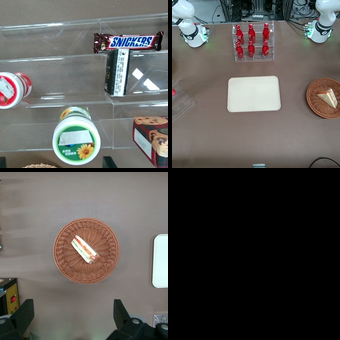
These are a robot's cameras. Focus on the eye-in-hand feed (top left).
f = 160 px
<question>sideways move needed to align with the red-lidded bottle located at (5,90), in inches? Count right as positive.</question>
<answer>-3.1</answer>
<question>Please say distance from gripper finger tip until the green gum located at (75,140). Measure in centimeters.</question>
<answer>3.8</answer>
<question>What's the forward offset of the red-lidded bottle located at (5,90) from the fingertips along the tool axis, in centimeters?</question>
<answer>9.4</answer>
